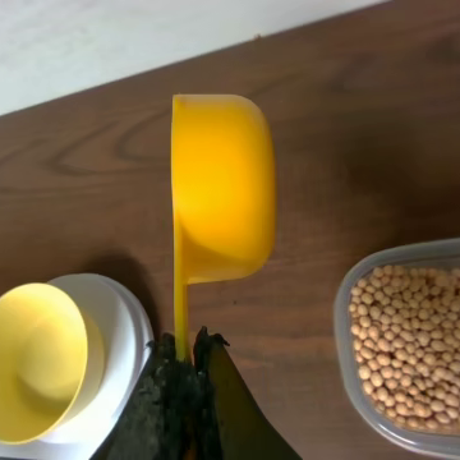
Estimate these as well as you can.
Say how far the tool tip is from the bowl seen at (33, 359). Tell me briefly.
roughly 12.0 in
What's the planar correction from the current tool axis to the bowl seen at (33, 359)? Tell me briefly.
It's 5.0 in left and 7.2 in down.
